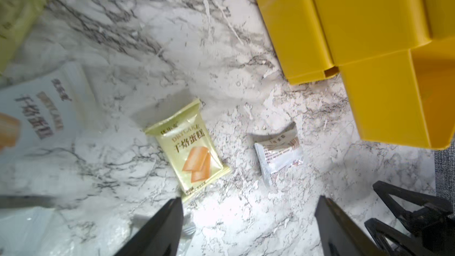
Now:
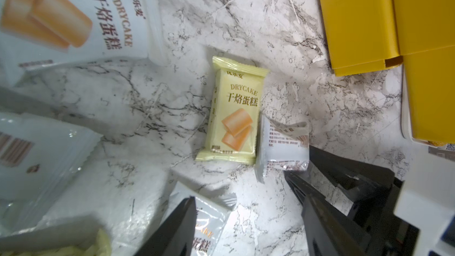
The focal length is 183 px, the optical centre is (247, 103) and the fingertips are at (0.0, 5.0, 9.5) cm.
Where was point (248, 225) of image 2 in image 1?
[216, 242]
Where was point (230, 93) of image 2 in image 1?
[176, 145]
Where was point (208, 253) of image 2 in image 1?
out of view
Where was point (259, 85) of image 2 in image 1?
[197, 117]
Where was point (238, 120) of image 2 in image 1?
[196, 158]
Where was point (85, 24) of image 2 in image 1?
[14, 125]
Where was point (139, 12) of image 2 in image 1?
[64, 97]
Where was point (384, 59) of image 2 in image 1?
[323, 70]
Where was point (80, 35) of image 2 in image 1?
[12, 135]
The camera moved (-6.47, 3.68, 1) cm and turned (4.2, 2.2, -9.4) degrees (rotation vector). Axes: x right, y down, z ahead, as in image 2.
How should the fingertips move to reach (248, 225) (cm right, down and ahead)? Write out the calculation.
Same point in image 1: (216, 242)
Lens distortion: small
With the camera's turn undone = (216, 242) rotated by (-4.2, -2.2, 9.4) degrees = (182, 258)
Disparity in x = 182 − 248 = -66 px
Pixels from centre = 182 − 247 = -65 px
Depth = (focal length × move right − pixels from centre × move ahead) / disparity = (183 × (-6.47) − (-65) × 1) / (-66) = (-1184.01 − (-65)) / (-66) = -1119.01 / (-66) = 17.0 cm
Right of the camera ≈ 0.1 cm
Down from the camera ≈ 10.6 cm
Offset = (right, down, depth) − fingertips = (0.1, 10.6, 17.0) − (0.0, 5.0, 9.5) = (0.1, 5.6, 7.5) cm
If I closed now, would that point be between the fingertips? no
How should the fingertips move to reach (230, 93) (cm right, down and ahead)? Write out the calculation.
Same point in image 1: (176, 145)
Lens distortion: small
With the camera's turn undone = (176, 145) rotated by (-4.2, -2.2, 9.4) degrees = (159, 147)
Disparity in x = 159 − 230 = -71 px
Pixels from centre = 159 − 247 = -88 px
Depth = (focal length × move right − pixels from centre × move ahead) / disparity = (183 × (-6.47) − (-88) × 1) / (-71) = (-1184.01 − (-88)) / (-71) = -1096.01 / (-71) = 15.4 cm
Right of the camera = (x − centre x) × depth / focal length = (230 − 247) × 15.4 / 183 = -1.4 cm
Down from the camera = (y − centre y) × depth / focal length = (93 − 103) × 15.4 / 183 = -0.8 cm
Offset = (right, down, depth) − fingertips = (-1.4, -0.8, 15.4) − (0.0, 5.0, 9.5) = (-1.4, -5.8, 5.9) cm
If I closed now, would that point be between the fingertips? no
